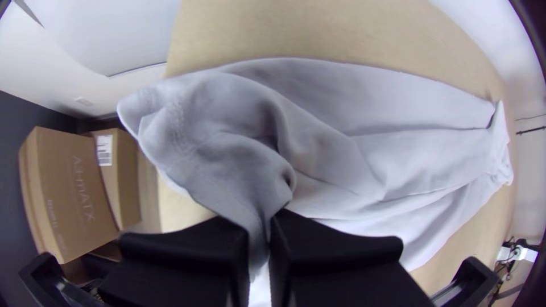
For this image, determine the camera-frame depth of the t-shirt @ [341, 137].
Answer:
13.0 centimetres
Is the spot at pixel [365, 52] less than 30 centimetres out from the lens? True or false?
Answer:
true
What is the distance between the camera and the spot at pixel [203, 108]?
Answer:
11.2 centimetres
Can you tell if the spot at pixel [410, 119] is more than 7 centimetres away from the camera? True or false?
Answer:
true
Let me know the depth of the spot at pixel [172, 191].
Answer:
12.8 centimetres
